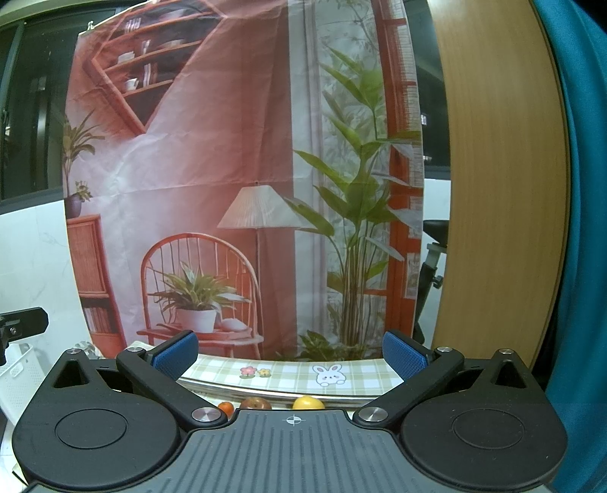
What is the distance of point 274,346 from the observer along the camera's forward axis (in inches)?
36.31

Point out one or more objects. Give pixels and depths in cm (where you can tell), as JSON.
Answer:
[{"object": "printed backdrop", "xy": [213, 159], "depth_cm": 76.0}, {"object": "checked desk", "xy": [364, 373], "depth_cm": 65.1}, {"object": "apple", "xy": [255, 403]}, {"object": "lemon", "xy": [308, 403], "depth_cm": 49.2}]

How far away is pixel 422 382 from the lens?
0.069 metres

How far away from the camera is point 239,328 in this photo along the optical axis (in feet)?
2.972

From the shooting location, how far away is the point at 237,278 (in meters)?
0.857

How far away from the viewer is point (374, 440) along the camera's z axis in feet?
0.162

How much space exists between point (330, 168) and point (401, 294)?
1.456 ft

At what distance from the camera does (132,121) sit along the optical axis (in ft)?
2.381

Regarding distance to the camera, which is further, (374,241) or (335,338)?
(335,338)

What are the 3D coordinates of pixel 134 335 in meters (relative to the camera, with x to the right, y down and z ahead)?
(-0.587, 0.259, 0.929)

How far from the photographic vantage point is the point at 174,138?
0.743m

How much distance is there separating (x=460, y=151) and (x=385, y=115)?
26.0 cm

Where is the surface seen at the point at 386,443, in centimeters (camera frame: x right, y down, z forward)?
(2.0, 3.7, 4.8)

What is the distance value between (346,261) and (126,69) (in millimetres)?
993

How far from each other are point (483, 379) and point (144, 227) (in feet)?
3.057

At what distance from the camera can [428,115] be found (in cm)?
116.9

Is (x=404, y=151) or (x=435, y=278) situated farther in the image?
(x=435, y=278)

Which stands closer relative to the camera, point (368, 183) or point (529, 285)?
point (529, 285)
